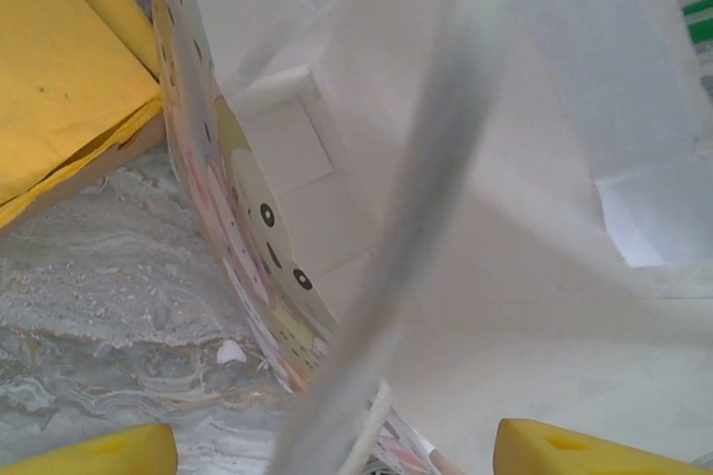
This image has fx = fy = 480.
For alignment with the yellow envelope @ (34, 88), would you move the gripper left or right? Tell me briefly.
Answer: The yellow envelope @ (34, 88) is positioned to the gripper's left.
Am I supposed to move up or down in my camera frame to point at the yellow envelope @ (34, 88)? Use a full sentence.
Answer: Pointing the TCP at the yellow envelope @ (34, 88) means moving it in the image up.
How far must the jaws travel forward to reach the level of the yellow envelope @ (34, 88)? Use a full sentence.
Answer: The forward distance from the fingertips along the gripper's pointing direction to the yellow envelope @ (34, 88) is 9.1 in.
